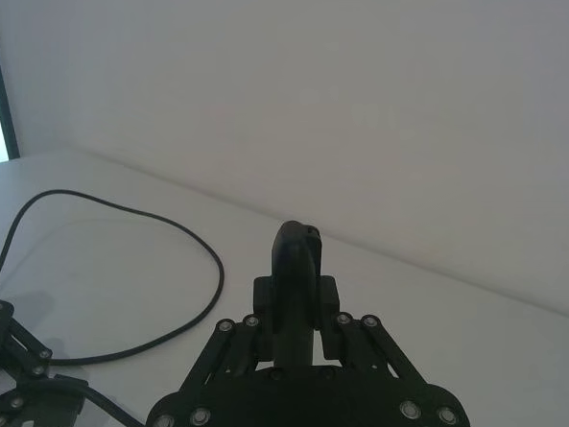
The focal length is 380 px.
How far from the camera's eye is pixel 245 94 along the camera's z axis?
483 millimetres

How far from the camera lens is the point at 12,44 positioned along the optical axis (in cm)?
66.3

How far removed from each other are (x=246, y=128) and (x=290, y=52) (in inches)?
4.57

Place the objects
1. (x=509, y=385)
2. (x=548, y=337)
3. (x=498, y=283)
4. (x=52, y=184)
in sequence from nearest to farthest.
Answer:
1. (x=509, y=385)
2. (x=548, y=337)
3. (x=498, y=283)
4. (x=52, y=184)

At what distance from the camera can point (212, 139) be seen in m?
0.536

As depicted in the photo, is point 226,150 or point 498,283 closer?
point 498,283

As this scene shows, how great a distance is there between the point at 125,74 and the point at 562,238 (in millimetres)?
602

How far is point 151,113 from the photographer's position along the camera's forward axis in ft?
1.867

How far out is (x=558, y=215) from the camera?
1.238 feet

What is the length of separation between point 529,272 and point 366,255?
0.575 feet

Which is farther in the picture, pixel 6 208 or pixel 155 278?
pixel 6 208

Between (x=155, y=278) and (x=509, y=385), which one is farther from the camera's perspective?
(x=155, y=278)

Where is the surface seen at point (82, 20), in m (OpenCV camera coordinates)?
(-0.306, -0.293, 0.560)

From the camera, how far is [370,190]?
1.503ft

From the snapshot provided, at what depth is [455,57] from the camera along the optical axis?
36.3 cm

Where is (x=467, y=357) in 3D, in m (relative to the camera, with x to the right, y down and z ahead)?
(0.163, 0.128, 0.335)

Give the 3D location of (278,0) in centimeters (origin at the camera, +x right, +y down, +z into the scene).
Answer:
(-0.6, -23.7, 41.5)

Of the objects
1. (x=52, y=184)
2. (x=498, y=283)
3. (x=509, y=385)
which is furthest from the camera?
(x=52, y=184)

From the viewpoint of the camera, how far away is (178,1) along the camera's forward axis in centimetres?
47.1

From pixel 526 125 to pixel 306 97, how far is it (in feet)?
0.751

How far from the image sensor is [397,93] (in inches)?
15.74

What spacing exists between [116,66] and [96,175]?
16.9cm

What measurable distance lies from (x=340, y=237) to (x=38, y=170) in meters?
0.461
